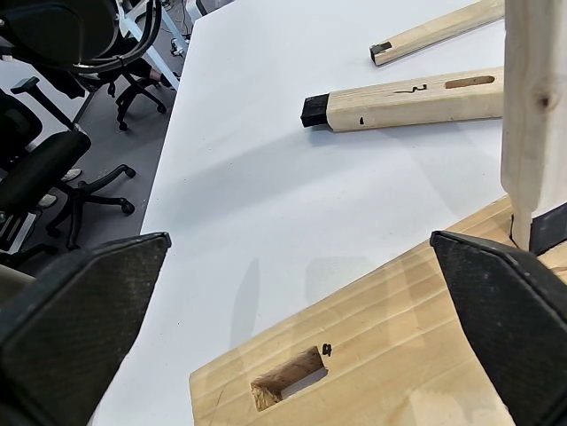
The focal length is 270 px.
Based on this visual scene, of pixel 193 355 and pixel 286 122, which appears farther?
pixel 286 122

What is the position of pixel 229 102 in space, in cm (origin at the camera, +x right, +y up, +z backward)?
(-8.5, 15.9, -34.9)

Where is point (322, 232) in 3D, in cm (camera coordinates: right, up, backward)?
(2.0, -0.5, -19.6)

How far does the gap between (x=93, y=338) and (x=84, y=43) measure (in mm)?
183

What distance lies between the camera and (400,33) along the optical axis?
273 mm

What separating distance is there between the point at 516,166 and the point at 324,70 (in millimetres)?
264

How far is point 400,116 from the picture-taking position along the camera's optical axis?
21.5 centimetres

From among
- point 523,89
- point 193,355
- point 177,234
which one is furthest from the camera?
point 177,234

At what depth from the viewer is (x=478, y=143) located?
18.9cm

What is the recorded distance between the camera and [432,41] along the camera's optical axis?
10.32 inches

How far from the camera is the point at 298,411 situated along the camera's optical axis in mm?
116

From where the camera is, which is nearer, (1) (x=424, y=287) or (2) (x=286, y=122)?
(1) (x=424, y=287)

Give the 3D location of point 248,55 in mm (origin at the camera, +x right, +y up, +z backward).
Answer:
(-70, 255, -406)

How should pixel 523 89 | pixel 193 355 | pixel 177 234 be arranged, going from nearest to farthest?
pixel 523 89
pixel 193 355
pixel 177 234

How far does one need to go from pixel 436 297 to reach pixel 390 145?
136 mm

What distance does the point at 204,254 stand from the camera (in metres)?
0.224

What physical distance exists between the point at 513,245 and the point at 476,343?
77 mm

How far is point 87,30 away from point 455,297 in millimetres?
229

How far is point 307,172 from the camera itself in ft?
0.765

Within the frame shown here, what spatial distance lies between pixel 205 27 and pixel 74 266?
65.6cm

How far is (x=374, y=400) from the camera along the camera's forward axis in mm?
109

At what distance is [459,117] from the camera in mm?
202

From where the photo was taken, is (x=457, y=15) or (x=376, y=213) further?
(x=457, y=15)
